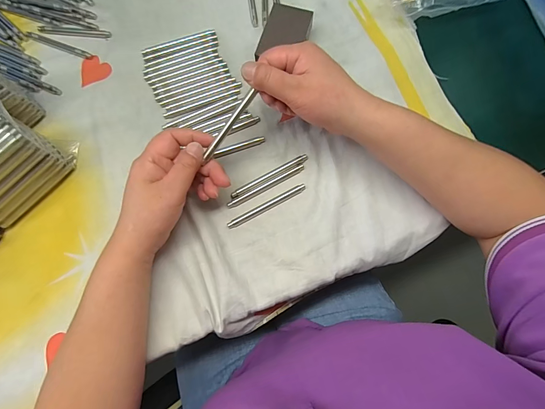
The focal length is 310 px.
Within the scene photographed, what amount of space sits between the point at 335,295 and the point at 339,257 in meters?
0.179

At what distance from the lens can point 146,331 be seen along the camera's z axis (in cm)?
29.8

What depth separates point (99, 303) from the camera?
0.861 ft

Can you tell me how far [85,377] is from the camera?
9.82 inches

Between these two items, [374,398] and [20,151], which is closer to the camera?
[374,398]

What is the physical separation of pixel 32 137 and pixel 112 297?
17.6 cm

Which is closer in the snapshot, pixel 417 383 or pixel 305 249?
pixel 417 383

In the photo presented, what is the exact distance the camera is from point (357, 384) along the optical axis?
0.807 feet

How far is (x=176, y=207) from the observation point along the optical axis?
27.4 cm

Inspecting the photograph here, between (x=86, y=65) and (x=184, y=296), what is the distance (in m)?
0.310

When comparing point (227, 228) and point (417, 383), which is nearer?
point (417, 383)

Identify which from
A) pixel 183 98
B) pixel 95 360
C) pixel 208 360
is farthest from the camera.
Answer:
pixel 208 360

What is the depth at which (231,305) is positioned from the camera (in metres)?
0.310

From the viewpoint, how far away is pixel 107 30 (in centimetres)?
39.3

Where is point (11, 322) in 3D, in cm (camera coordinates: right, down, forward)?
(-26.7, 12.1, 31.4)

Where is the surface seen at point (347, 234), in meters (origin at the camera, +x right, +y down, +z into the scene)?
(0.080, 0.032, 0.330)

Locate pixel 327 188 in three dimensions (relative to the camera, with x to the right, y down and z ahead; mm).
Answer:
(60, -18, 341)

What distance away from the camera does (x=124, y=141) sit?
35.5cm

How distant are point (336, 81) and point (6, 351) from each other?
0.412 metres

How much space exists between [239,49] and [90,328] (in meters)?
0.341

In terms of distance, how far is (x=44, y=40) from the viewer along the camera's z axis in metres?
0.389

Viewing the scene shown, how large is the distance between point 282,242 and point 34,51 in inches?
15.46

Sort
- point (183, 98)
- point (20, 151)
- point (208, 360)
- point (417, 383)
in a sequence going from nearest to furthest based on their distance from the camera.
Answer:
point (417, 383) < point (20, 151) < point (183, 98) < point (208, 360)
